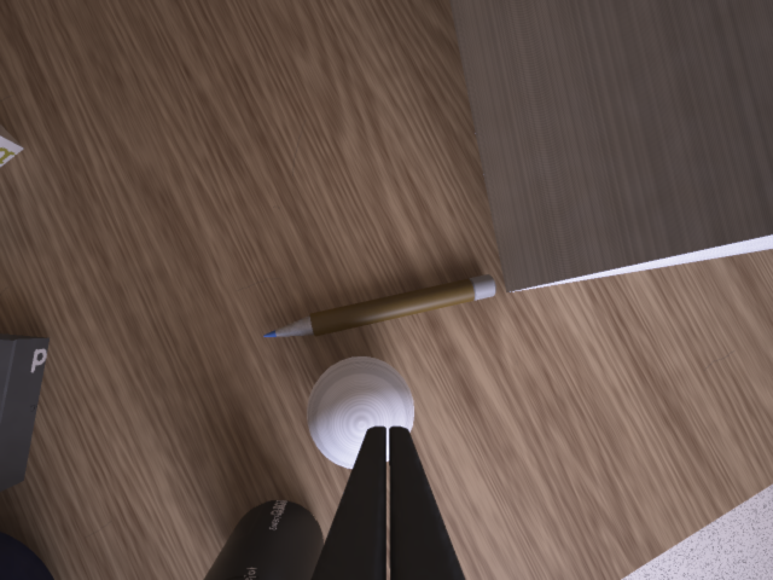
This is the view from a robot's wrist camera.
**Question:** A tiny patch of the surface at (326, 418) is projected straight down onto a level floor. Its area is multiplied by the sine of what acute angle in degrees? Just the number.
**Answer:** 54

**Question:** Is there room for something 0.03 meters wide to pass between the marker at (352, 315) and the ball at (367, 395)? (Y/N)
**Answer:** N.

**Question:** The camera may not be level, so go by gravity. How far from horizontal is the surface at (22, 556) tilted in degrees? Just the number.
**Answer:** 67

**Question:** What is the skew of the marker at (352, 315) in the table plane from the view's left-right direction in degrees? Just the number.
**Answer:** 13

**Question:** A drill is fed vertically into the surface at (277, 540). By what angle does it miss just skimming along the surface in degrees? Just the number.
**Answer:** 0

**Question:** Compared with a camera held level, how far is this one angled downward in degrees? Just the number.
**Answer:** 83

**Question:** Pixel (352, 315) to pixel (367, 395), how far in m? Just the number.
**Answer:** 0.06

